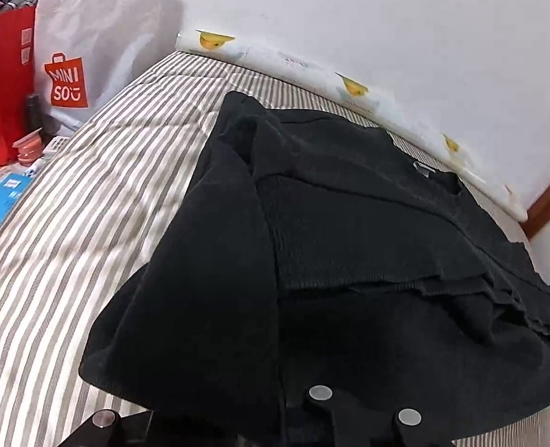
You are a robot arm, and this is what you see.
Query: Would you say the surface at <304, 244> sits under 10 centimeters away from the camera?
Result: No.
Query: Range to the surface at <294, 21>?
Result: 40.3 centimeters.
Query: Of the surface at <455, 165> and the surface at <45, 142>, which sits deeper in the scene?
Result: The surface at <455, 165>.
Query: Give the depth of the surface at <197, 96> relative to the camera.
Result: 29.6 centimeters.
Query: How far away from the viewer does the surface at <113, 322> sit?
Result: 9.7 centimeters.
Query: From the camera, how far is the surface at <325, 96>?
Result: 44.2 centimeters.
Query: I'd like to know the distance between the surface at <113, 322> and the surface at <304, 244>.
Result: 9.7 centimeters.
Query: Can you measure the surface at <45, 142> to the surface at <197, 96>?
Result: 31.1 centimeters.
